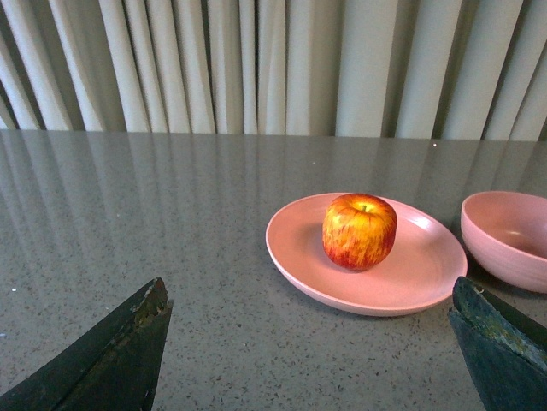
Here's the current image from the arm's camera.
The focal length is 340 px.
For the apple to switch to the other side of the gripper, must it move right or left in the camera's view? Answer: Left
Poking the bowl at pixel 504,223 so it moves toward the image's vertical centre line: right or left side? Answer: Right
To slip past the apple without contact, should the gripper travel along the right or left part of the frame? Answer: Left
